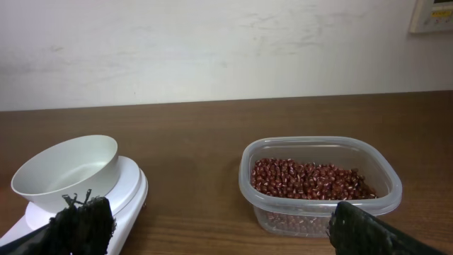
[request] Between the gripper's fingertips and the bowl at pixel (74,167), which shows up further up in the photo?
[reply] the bowl at pixel (74,167)
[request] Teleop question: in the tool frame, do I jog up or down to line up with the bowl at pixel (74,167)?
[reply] down
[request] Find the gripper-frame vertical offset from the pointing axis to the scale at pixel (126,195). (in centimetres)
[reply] 13.5 down
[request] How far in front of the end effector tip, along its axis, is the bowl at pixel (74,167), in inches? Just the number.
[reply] 8.4
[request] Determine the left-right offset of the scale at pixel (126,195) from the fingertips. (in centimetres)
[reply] 12.9 to the left
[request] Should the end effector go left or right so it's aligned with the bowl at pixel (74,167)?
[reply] left
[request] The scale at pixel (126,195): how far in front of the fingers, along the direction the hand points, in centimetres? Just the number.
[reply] 16.2
